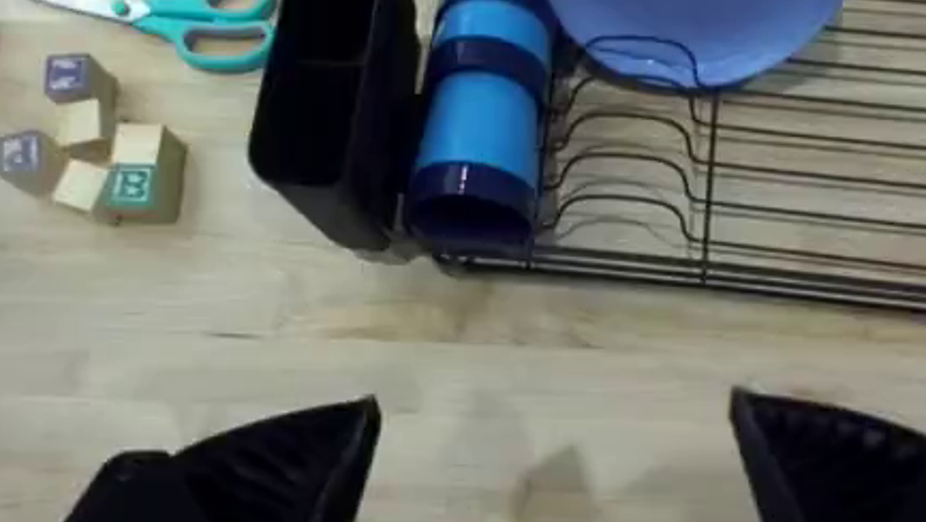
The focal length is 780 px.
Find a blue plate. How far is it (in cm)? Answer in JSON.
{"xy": [689, 26], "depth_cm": 49.8}
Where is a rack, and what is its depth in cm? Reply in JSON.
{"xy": [903, 178], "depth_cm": 51.6}
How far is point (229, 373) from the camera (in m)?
0.502
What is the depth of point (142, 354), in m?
0.508
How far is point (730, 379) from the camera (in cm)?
48.6
